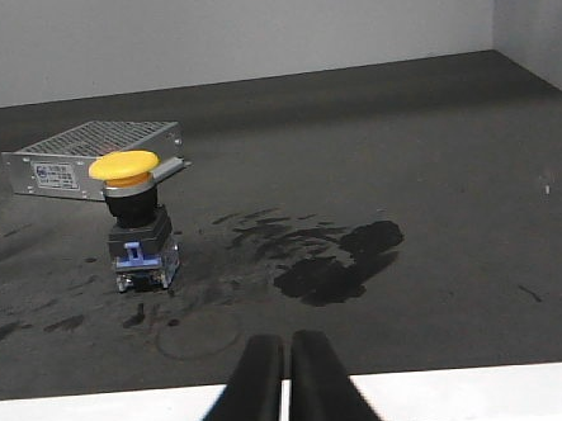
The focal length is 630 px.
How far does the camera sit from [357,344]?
0.293 meters

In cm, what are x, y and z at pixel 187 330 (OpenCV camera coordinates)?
(-4.8, 6.2, 32.3)

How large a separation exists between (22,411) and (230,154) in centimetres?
38.4

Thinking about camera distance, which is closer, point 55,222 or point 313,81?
point 55,222

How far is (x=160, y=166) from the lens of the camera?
557 mm

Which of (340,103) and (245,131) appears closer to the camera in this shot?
(245,131)

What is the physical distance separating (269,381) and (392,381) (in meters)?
0.146

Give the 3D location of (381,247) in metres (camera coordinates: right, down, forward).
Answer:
(0.061, 0.023, 0.380)

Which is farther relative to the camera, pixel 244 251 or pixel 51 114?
pixel 51 114

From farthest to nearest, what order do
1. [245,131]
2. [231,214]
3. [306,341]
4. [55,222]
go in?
[245,131]
[55,222]
[231,214]
[306,341]

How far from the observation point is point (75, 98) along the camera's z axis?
0.968 meters

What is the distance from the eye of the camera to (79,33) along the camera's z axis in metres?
0.928

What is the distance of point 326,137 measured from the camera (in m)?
0.611

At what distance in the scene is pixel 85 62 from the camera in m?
0.946

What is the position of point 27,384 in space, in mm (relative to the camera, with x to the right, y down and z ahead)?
(-120, 82, 297)

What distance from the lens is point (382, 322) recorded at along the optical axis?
30.6 cm

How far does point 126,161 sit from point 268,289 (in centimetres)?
10.6

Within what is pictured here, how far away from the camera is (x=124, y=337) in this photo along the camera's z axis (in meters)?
0.324

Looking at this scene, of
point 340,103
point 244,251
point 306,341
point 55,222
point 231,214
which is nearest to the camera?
point 306,341

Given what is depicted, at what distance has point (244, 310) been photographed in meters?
0.333

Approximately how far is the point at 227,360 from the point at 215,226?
163 millimetres

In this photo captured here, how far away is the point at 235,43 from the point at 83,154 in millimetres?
450

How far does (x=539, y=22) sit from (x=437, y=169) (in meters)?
0.316
